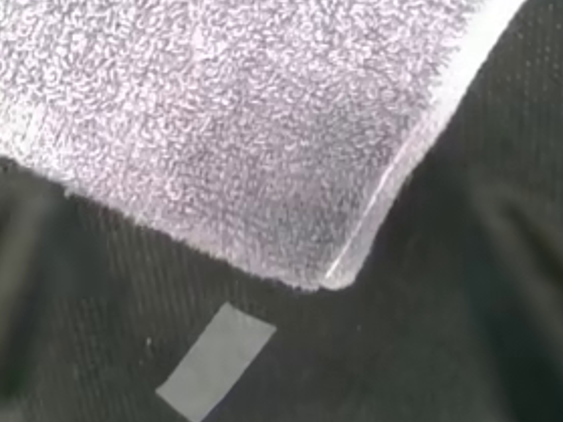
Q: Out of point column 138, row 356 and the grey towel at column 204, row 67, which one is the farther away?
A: point column 138, row 356
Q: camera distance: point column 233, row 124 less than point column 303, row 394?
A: yes
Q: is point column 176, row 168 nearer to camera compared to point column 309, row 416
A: yes
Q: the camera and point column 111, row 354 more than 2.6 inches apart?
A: yes
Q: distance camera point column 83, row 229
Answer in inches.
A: approx. 5.0 inches
